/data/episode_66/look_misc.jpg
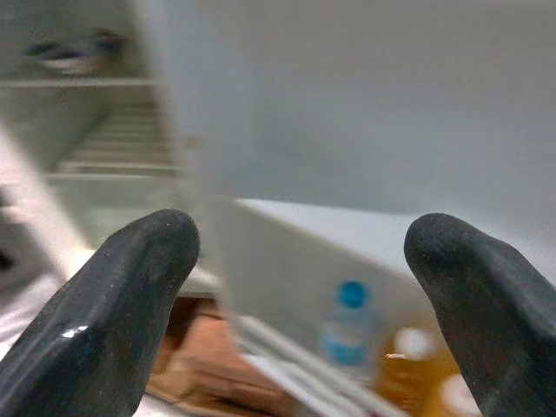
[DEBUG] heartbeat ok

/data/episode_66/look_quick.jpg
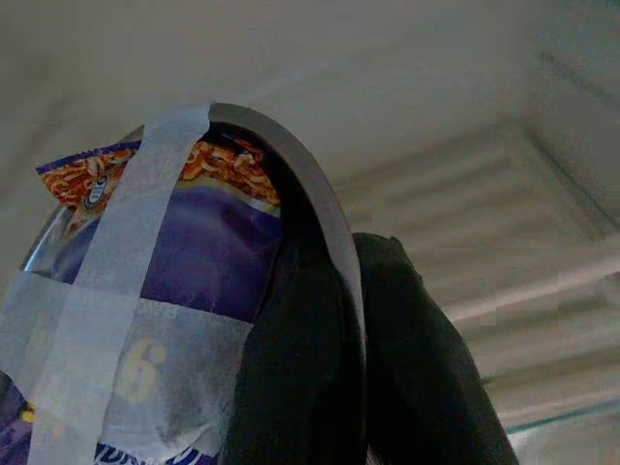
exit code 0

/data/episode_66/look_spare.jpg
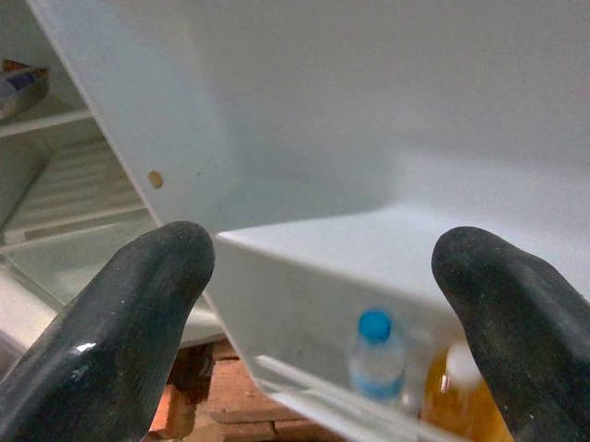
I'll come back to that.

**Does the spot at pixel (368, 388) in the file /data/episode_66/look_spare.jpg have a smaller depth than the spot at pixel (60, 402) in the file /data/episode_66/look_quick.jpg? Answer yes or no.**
No.

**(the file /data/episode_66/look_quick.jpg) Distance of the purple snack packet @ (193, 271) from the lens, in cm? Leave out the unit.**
9.1

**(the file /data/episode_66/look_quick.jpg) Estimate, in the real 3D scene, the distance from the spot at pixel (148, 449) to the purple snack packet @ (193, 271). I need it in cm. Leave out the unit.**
3.7

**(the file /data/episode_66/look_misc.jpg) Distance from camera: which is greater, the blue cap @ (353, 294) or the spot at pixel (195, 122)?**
blue cap @ (353, 294)

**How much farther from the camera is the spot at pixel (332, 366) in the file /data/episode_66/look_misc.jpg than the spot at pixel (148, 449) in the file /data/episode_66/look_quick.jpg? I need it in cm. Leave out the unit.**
37.6

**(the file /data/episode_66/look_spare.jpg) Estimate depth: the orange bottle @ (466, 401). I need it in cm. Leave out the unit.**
36.8

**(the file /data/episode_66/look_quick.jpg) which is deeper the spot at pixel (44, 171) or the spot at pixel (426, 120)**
spot at pixel (426, 120)

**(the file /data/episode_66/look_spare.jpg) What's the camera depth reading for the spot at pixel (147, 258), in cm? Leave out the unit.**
7.3

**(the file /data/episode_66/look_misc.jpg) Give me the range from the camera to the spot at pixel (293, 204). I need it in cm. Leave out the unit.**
35.3

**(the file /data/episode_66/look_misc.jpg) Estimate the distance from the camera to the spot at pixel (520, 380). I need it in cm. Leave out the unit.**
6.1

